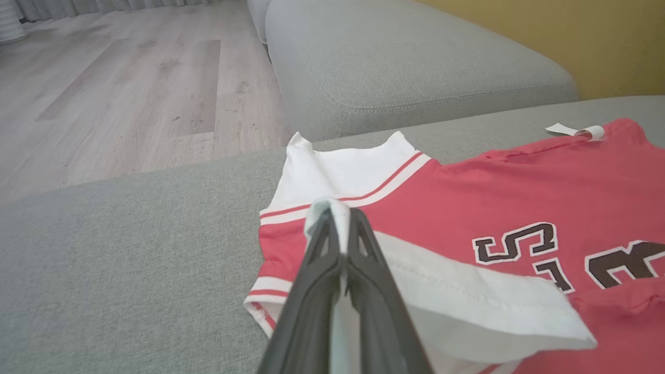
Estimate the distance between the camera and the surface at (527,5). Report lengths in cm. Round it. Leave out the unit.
73
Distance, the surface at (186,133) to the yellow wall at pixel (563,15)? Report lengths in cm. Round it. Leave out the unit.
116
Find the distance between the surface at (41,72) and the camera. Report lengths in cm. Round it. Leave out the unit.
163
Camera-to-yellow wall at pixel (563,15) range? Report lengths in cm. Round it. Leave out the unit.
64
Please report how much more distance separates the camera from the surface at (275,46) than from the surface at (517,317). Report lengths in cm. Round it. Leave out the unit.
92
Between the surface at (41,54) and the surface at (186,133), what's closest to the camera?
surface at (186,133)
